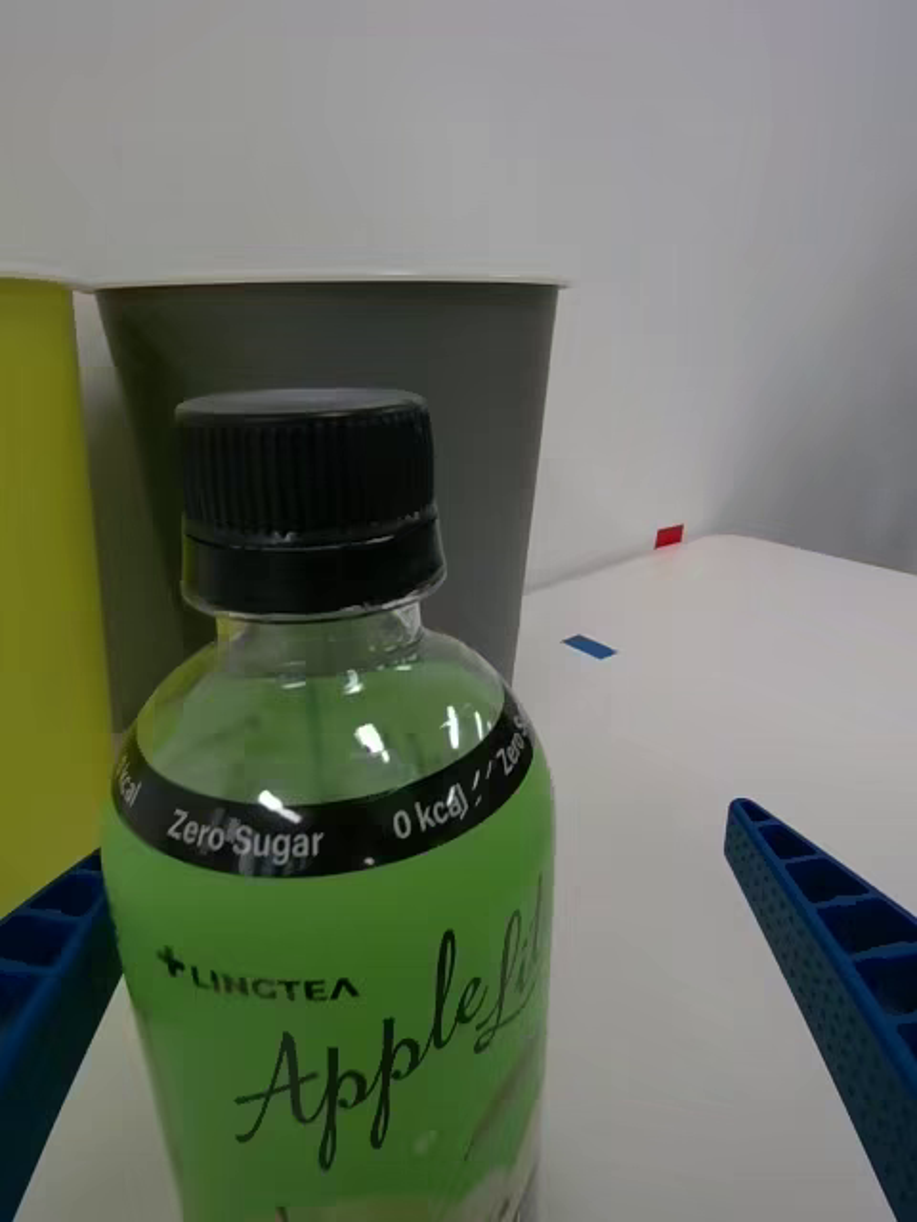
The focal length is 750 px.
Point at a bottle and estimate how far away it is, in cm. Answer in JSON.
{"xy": [329, 881], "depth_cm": 8.0}
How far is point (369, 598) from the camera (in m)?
0.087
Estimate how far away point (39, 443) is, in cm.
22.1
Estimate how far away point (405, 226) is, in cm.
45.3
